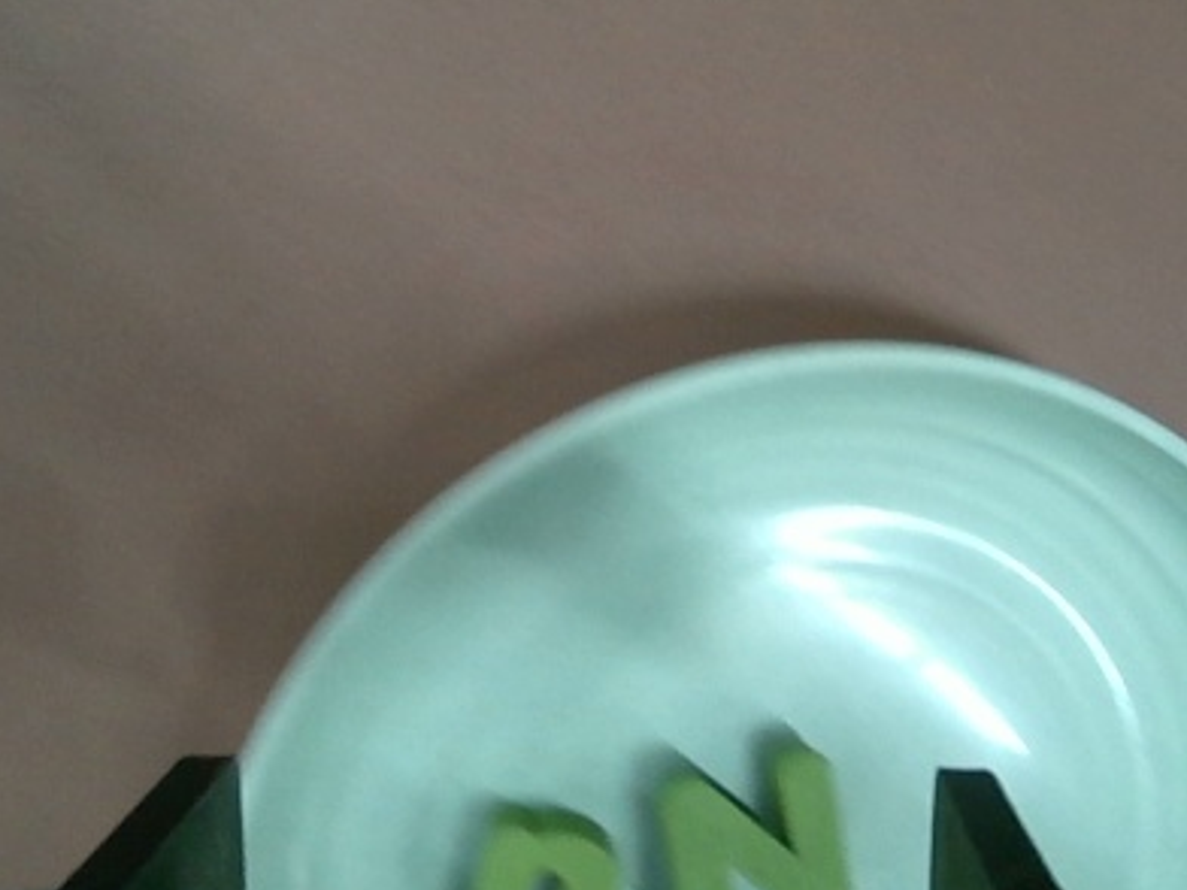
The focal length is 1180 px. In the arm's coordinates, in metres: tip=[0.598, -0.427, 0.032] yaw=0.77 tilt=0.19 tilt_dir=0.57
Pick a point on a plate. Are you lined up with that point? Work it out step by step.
Plate: pixel (912, 561)
Where the gripper would land: (562, 719)
Offset right in the image ~ 0.063 m
Offset up in the image ~ 0.024 m
Image right, in the arm's axes = (cos(yaw), sin(yaw)) = (cos(0.77), sin(0.77)) = (0.718, 0.696)
Image up, in the arm's axes = (-sin(yaw), cos(yaw)) = (-0.696, 0.718)
Move = offset right * image right + offset up * image up = 0.063 * (0.718, 0.696) + 0.024 * (-0.696, 0.718) = (0.029, 0.061) m
Target = tip + move = (0.598, -0.427) + (0.029, 0.061) = (0.627, -0.366) m
Length of the move = sqrt(0.029**2 + 0.061**2) = 0.068 m
Lined up (within 0.02 m)? 0.068 >= 0.02, so no
